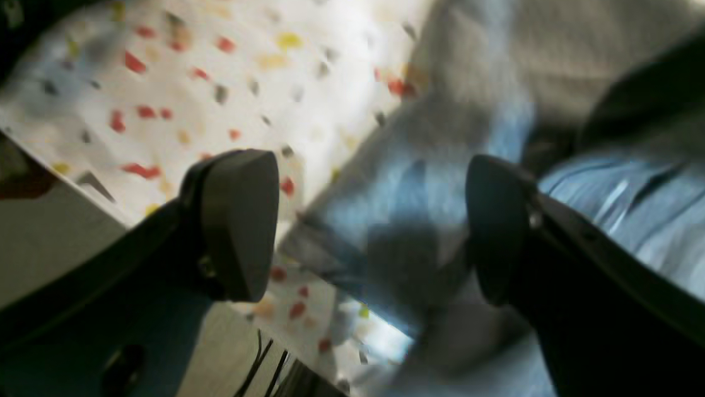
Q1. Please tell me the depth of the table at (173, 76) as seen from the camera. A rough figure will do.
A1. 0.20 metres.

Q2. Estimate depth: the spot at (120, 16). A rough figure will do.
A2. 0.20 metres.

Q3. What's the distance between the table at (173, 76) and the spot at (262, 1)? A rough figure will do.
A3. 0.06 metres.

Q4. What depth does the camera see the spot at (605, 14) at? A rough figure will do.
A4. 0.17 metres.

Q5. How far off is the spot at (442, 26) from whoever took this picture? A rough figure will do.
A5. 0.18 metres.

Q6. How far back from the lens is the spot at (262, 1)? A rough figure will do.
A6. 0.18 metres.

